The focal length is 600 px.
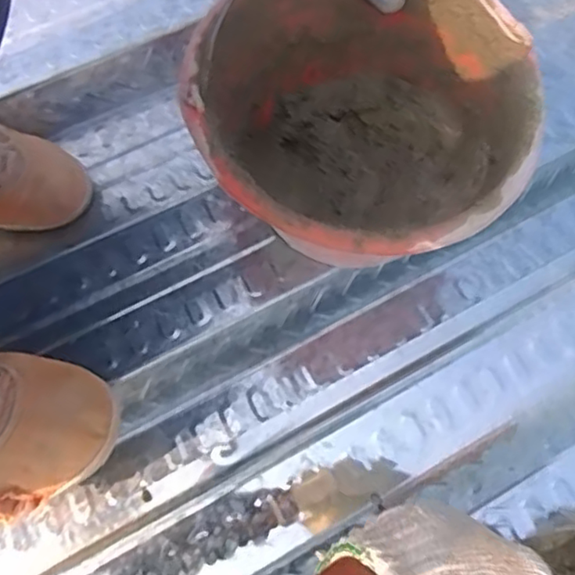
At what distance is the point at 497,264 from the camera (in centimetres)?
55.7

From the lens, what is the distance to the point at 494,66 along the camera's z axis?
418 millimetres

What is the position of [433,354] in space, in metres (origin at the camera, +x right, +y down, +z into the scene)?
(0.124, 0.055, 0.523)

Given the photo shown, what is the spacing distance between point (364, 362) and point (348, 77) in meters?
0.249

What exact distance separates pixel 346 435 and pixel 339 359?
63 mm

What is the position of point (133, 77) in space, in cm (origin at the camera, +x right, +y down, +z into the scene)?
(-17.0, -23.1, 63.8)

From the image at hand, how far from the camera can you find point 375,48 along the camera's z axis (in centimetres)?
48.5

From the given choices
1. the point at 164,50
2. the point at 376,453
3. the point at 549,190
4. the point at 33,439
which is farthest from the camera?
the point at 164,50

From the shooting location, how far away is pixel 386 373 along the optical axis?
20.53 inches

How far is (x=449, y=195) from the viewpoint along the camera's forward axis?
1.360 ft

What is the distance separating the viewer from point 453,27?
44.4cm

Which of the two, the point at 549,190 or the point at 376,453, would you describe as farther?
the point at 549,190

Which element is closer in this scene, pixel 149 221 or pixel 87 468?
pixel 87 468

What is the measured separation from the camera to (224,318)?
0.504m

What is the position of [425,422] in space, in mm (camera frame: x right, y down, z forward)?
(114, 109, 516)

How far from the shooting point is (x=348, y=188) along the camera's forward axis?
448 millimetres

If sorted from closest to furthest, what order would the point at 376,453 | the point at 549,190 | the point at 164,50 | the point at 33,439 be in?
the point at 33,439, the point at 376,453, the point at 549,190, the point at 164,50

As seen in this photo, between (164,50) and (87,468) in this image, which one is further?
(164,50)

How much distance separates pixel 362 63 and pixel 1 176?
13.61 inches

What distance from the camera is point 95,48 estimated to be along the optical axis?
613 millimetres

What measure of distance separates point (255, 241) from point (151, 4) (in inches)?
12.30

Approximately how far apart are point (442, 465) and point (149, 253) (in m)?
0.297

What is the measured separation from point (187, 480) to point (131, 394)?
8.0 cm
